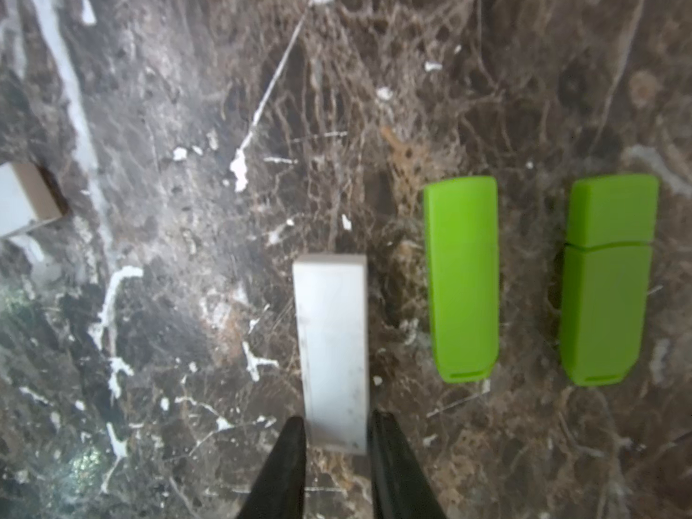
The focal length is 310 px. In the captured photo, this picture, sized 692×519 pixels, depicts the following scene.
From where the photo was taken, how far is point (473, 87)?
84 millimetres

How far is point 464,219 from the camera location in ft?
0.279

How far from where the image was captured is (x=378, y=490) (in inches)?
3.23

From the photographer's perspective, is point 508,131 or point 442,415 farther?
point 442,415

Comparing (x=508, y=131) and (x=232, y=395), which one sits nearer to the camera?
(x=508, y=131)

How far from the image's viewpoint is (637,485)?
0.120 m

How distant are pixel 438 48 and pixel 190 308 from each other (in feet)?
0.334

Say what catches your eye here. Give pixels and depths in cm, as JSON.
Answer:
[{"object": "table", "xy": [37, 435], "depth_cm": 11.5}, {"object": "white usb drive", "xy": [332, 348], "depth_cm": 8.5}]

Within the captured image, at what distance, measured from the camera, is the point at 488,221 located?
0.278ft

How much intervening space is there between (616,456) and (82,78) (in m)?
0.206

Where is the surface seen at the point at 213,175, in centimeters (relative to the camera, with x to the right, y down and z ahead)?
(-3.9, -2.3, 9.0)

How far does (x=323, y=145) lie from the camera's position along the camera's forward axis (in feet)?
0.288

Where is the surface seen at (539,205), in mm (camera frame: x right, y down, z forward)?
(56, -15, 92)

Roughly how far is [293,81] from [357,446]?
0.319 feet

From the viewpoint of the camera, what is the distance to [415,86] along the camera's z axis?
0.276ft

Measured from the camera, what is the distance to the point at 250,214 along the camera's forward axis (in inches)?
3.66

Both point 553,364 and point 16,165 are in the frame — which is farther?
point 553,364

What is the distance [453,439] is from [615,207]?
85 mm
